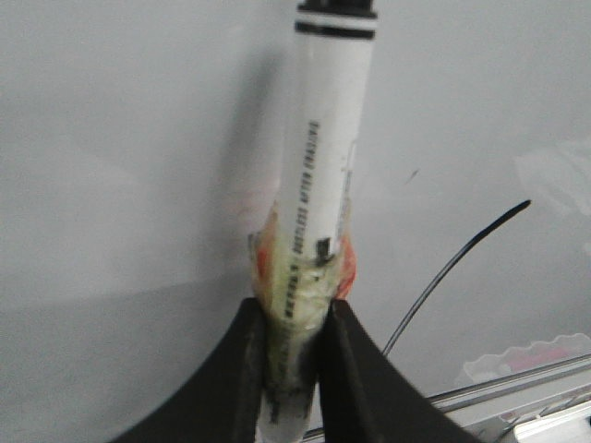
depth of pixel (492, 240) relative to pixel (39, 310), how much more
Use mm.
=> 66 millimetres
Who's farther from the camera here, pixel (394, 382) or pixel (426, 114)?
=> Pixel (426, 114)
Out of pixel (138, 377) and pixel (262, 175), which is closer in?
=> Pixel (262, 175)
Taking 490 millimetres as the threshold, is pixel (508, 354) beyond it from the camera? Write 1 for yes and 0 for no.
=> 0
